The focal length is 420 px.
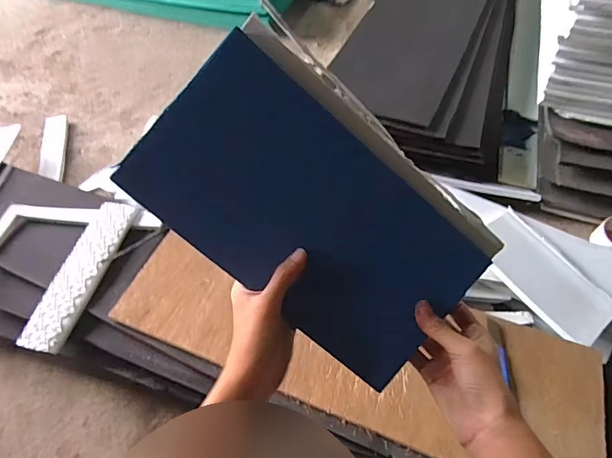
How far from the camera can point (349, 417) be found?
0.558 m

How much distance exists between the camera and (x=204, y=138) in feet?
1.074

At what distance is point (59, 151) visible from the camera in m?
1.041

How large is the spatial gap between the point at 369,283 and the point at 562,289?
0.517m

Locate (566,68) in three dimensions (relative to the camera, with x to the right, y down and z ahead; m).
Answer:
(0.519, -0.320, 0.834)

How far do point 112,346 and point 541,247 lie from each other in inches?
29.36

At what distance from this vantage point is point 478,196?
84.5cm

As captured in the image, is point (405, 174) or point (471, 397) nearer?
point (471, 397)

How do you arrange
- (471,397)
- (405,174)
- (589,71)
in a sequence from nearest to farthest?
(471,397) < (405,174) < (589,71)

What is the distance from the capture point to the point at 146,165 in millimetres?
317

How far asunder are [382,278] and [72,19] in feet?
5.196

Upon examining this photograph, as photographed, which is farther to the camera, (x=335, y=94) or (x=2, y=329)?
(x=2, y=329)

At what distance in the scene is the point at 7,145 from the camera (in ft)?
3.116

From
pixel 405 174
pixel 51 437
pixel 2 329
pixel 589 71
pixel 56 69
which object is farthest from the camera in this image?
pixel 56 69

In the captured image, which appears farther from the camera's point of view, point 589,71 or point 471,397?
point 589,71

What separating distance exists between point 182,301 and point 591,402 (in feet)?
1.951

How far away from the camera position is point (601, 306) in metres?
0.685

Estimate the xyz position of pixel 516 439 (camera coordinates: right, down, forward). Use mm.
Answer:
(150, 150, 299)

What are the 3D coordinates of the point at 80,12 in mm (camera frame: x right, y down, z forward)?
(-790, -762, 1469)

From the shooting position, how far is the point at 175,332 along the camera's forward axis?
634mm

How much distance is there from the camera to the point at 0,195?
856 mm

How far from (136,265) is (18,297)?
0.777ft

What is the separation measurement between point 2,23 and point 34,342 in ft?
4.367
